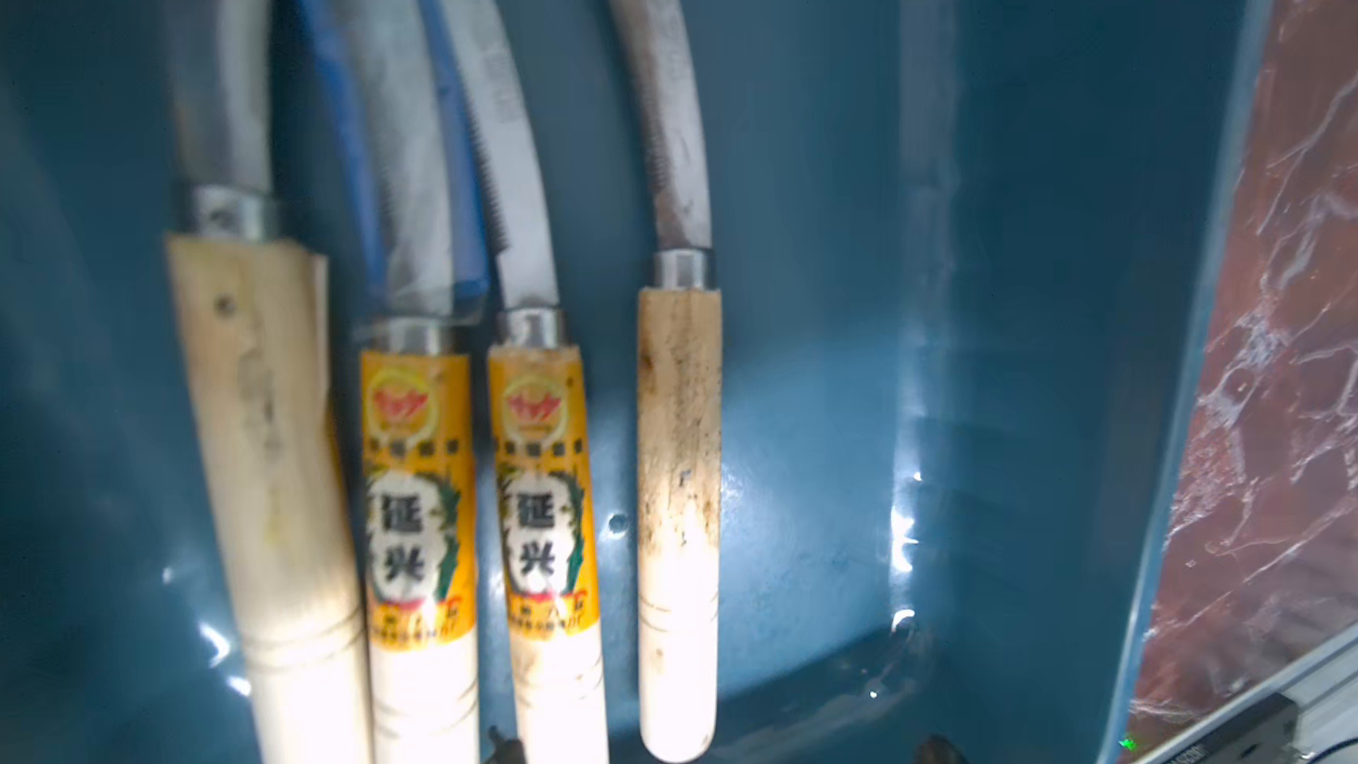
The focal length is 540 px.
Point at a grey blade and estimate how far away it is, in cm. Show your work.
Pixel: (645, 10)
Endpoints: (641, 117), (698, 105)
Size in the image = √((698 - 641)² + (117 - 105)²) = 58 px
Actual size ≈ 1.3 cm
Distance from the camera = focal length · actual size / size in the image = 540 · 1.3 / 58 = 12.1 cm
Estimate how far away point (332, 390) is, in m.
0.119
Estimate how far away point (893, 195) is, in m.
0.157
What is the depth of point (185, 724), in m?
0.124
